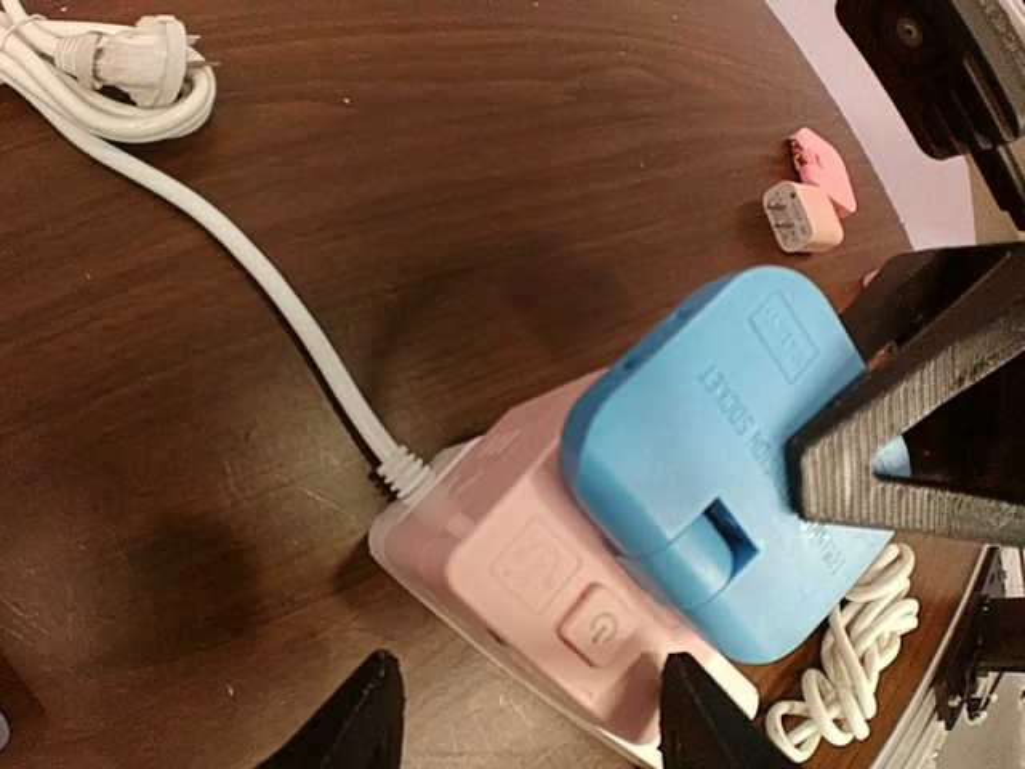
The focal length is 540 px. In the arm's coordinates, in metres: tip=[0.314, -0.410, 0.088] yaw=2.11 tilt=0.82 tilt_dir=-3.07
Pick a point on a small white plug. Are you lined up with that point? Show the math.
Small white plug: pixel (144, 60)
Where the gripper would land if lowered vertically: (532, 679)
Gap right in the picture ≈ -0.119 m
Gap up in the picture ≈ 0.157 m
Picture right, in the arm's axes = (cos(yaw), sin(yaw)) = (cos(2.11), sin(2.11)) = (-0.513, 0.858)
Picture up, in the arm's axes = (-sin(yaw), cos(yaw)) = (-0.858, -0.513)
Move = gap right × picture right + gap up × picture up = -0.119 × (-0.513, 0.858) + 0.157 × (-0.858, -0.513) = (-0.074, -0.183) m
New position = tip + move = (0.314, -0.410) + (-0.074, -0.183) = (0.240, -0.593) m
Distance to move = √((-0.074)² + (-0.183)²) = 0.197 m
Lined up (within 0.02 m)? 0.197 ≥ 0.02, so no
